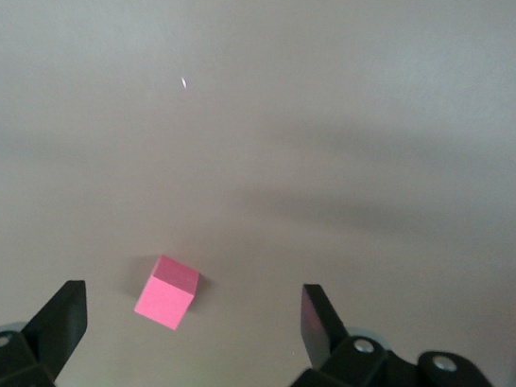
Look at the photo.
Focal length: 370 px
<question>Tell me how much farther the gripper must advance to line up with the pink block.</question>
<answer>The pink block is 29.9 cm ahead.</answer>
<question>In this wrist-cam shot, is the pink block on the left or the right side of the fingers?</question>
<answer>My answer: left.</answer>
